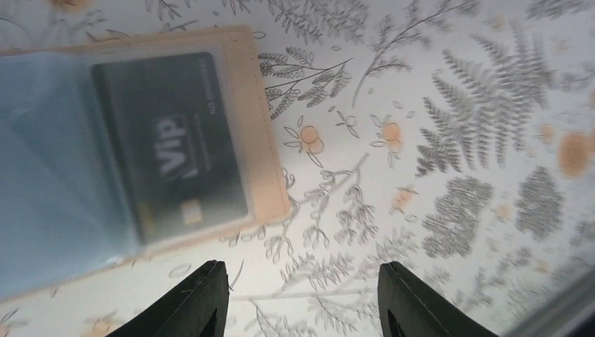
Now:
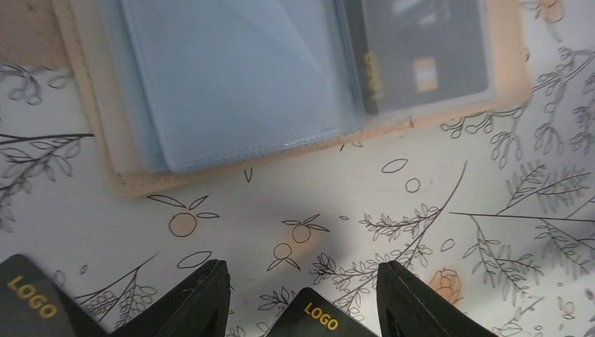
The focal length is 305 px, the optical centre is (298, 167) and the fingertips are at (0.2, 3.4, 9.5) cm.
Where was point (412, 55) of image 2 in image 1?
[179, 200]
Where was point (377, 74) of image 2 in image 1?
[148, 218]
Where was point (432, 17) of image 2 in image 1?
[195, 171]
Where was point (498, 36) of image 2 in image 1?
[257, 175]
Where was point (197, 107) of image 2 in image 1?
out of view
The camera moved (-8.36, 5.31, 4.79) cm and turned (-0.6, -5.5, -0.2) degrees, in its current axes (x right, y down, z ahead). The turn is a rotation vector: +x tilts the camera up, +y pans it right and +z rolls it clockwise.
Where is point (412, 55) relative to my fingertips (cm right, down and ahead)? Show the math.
Match in image 1: (179, 200)
Lens distortion: small
Corrected for the turn = (179, 200) rotated by (0.6, 5.5, 0.2) degrees = (212, 195)
Shift in x = 212 - 412 = -200 px
Pixels from centre = 212 - 298 = -86 px
Depth = (focal length * move right - pixels from centre * move ahead) / shift = (305 * (-8.36) - (-86) * 4.79) / (-200) = (-2549.8 - (-411.94)) / (-200) = -2137.86 / (-200) = 10.7 cm
Right of the camera = (x - centre x) * depth / focal length = (412 - 298) * 10.7 / 305 = 4.0 cm
Down from the camera = (y - centre y) * depth / focal length = (55 - 167) * 10.7 / 305 = -3.9 cm
Offset = (right, down, depth) - fingertips = (4.0, -3.9, 10.7) - (0.2, 3.4, 9.5) = (3.8, -7.3, 1.2) cm
Between the fingers? no
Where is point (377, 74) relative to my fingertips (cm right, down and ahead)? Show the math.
Match in image 1: (148, 218)
Lens distortion: small
Corrected for the turn = (148, 218) rotated by (0.6, 5.5, 0.2) degrees = (183, 212)
Shift in x = 183 - 377 = -194 px
Pixels from centre = 183 - 298 = -115 px
Depth = (focal length * move right - pixels from centre * move ahead) / shift = (305 * (-8.36) - (-115) * 4.79) / (-194) = (-2549.8 - (-550.85)) / (-194) = -1998.95 / (-194) = 10.3 cm
Right of the camera = (x - centre x) * depth / focal length = (377 - 298) * 10.3 / 305 = 2.7 cm
Down from the camera = (y - centre y) * depth / focal length = (74 - 167) * 10.3 / 305 = -3.1 cm
Offset = (right, down, depth) - fingertips = (2.7, -3.1, 10.3) - (0.2, 3.4, 9.5) = (2.5, -6.5, 0.8) cm
Between the fingers? no
